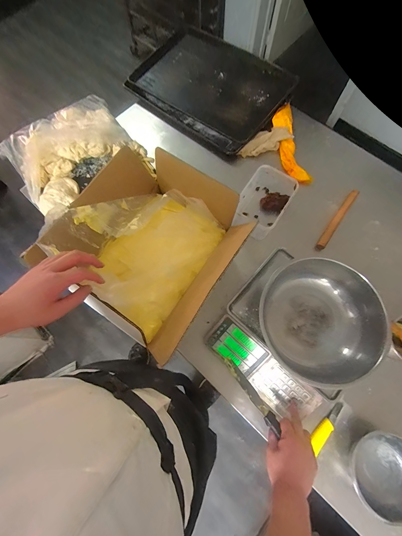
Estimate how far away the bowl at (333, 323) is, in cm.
58.8
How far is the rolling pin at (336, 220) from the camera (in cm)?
83.1
